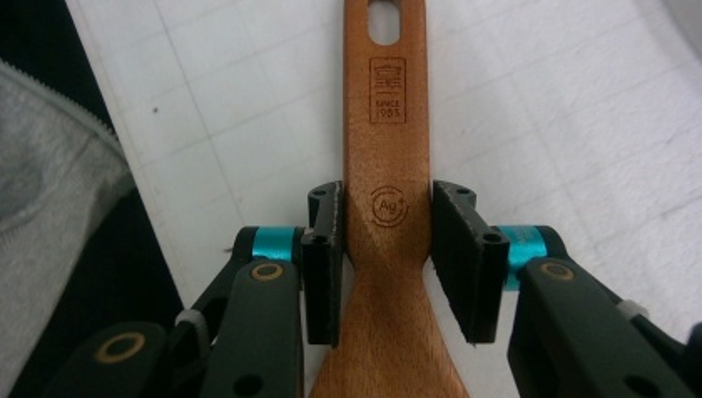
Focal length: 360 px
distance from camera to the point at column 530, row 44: 114 mm
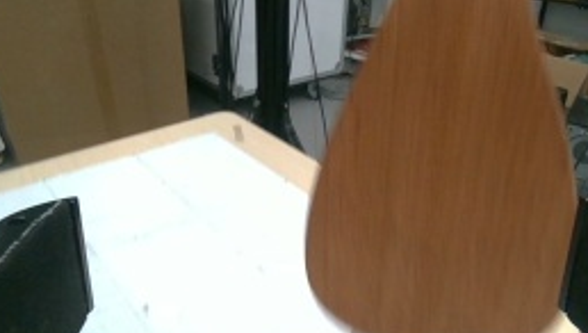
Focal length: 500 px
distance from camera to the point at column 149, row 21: 1975 mm
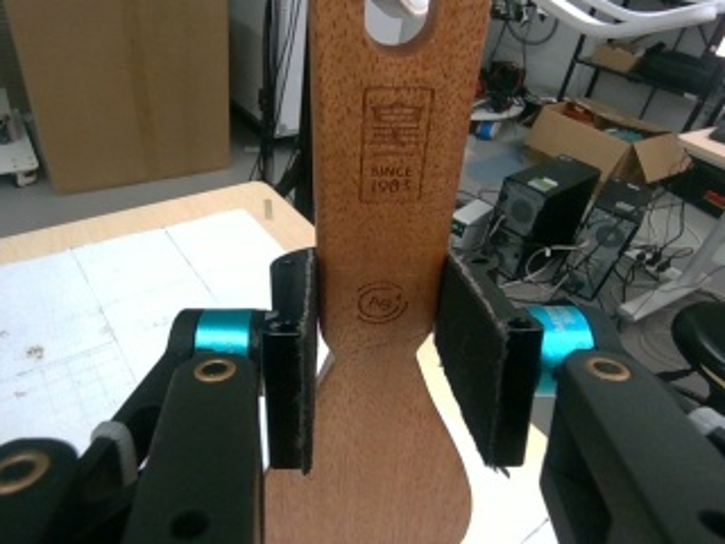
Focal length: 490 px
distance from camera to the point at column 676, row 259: 2003 mm
